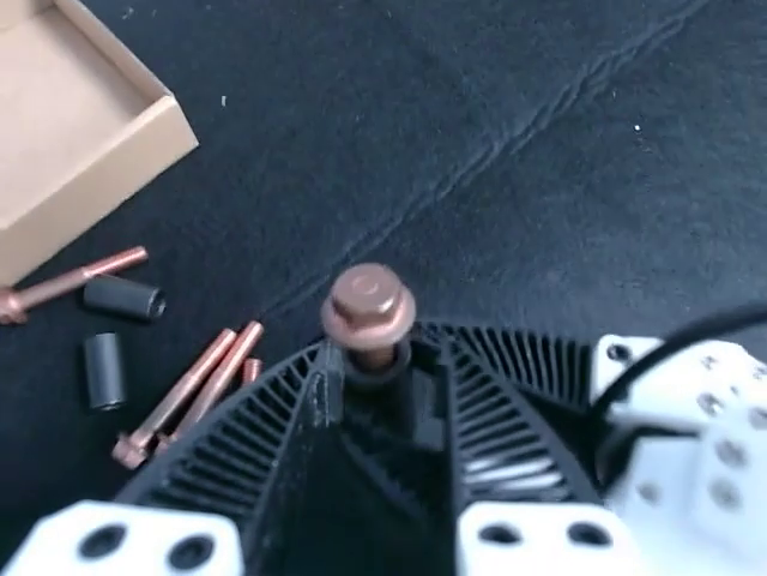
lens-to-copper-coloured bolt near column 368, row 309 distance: 0.11 meters.
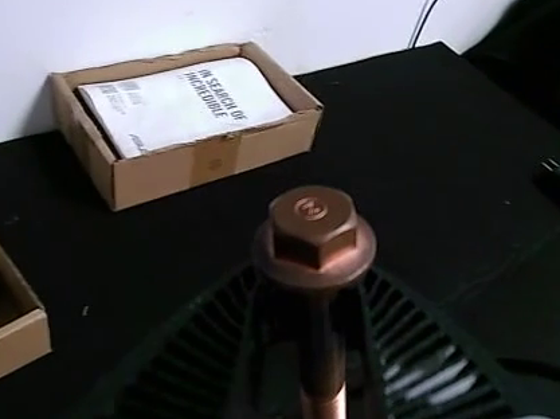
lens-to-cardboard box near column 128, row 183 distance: 0.40 meters.
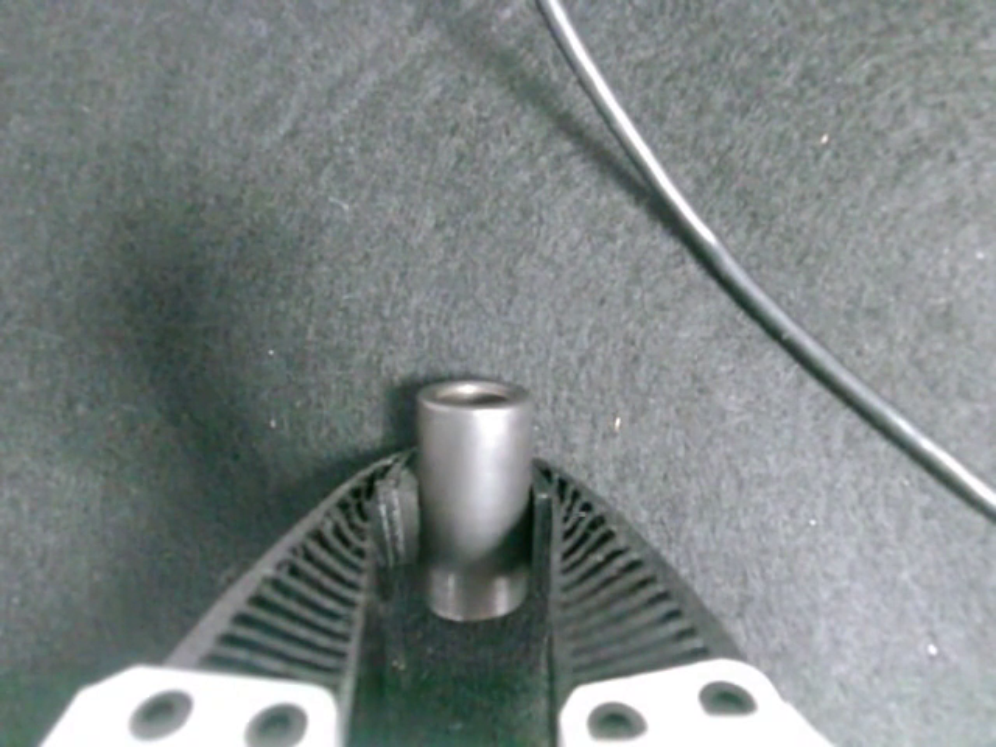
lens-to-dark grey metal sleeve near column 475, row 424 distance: 0.11 meters.
